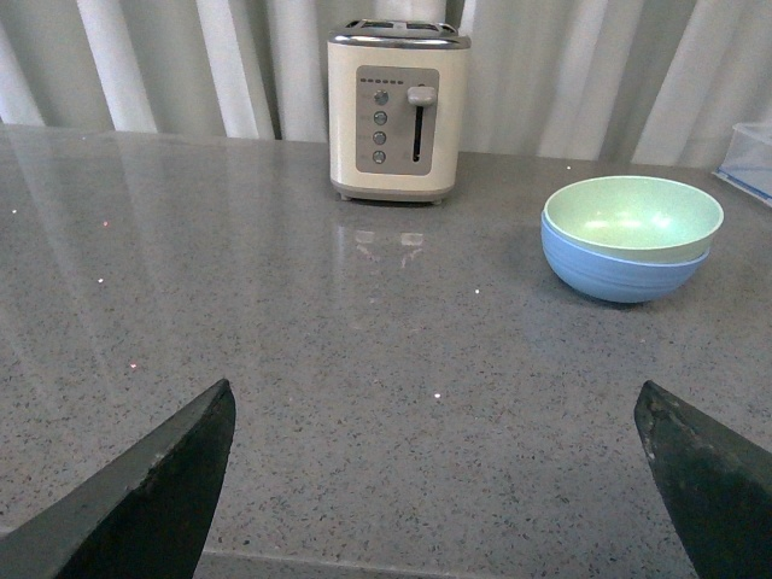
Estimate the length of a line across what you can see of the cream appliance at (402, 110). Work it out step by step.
Physical size ≈ 14.4 cm
Edges: (330, 109), (461, 112)
Apparent size = √((461 - 330)² + (112 - 109)²) = 131 px
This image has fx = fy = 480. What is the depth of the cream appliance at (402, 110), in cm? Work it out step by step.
Distance = focal length × physical size / apparent size = 480 × 14.4 / 131 = 52.8 cm
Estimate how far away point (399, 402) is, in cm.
30.6
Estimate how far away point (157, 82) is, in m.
0.775
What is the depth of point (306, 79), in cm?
73.4
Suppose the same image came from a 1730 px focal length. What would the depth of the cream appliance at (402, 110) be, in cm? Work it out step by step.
Distance = focal length × physical size / apparent size = 1730 × 14.4 / 131 = 190.2 cm
